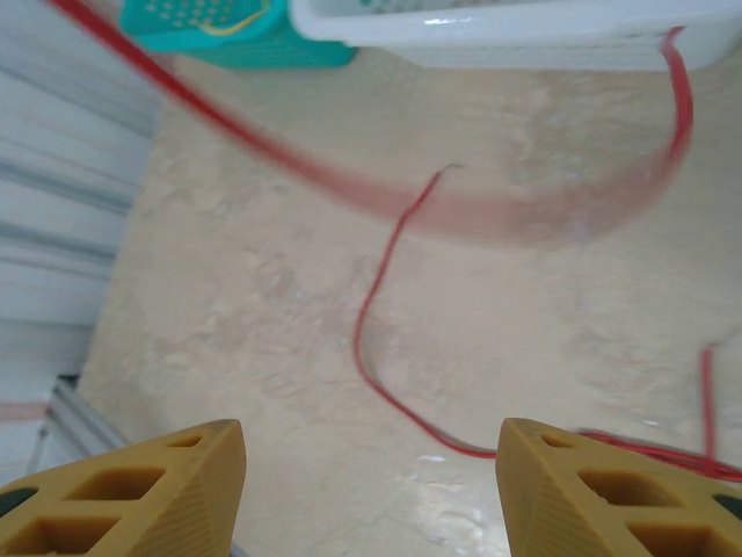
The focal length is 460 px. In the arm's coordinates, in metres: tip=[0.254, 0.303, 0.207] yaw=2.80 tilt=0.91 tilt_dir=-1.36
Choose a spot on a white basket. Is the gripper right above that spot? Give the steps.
White basket: at (522, 21)
Going straight down, the gripper lands at: (575, 415)
Error right in the image ≈ 0.020 m, ignoring height (the point only appears left of the landing spot because of the viewpoint)
Error up in the image ≈ 0.162 m
Image right, in the arm's axes = (cos(yaw), sin(yaw)) = (cos(2.80), sin(2.80)) = (-0.942, 0.335)
Image up, in the arm's axes = (-sin(yaw), cos(yaw)) = (-0.335, -0.942)
Move = error right × image right + error up × image up = 0.020 × (-0.942, 0.335) + 0.162 × (-0.335, -0.942) = (-0.073, -0.146) m
Target = tip + move = (0.254, 0.303) + (-0.073, -0.146) = (0.181, 0.157) m
Distance to move = √((-0.073)² + (-0.146)²) = 0.163 m
Lined up (within 0.02 m)? 0.163 ≥ 0.02, so no
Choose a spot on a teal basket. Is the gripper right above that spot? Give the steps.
Teal basket: at (220, 35)
Going straight down, the gripper lands at: (575, 415)
Error right in the image ≈ -0.180 m
Error up in the image ≈ 0.256 m
Image right, in the arm's axes = (cos(yaw), sin(yaw)) = (cos(2.80), sin(2.80)) = (-0.942, 0.335)
Image up, in the arm's axes = (-sin(yaw), cos(yaw)) = (-0.335, -0.942)
Move = error right × image right + error up × image up = -0.180 × (-0.942, 0.335) + 0.256 × (-0.335, -0.942) = (0.084, -0.301) m
Target = tip + move = (0.254, 0.303) + (0.084, -0.301) = (0.338, 0.002) m
Distance to move = √(0.084² + (-0.301)²) = 0.313 m
Lined up (within 0.02 m)? 0.313 ≥ 0.02, so no
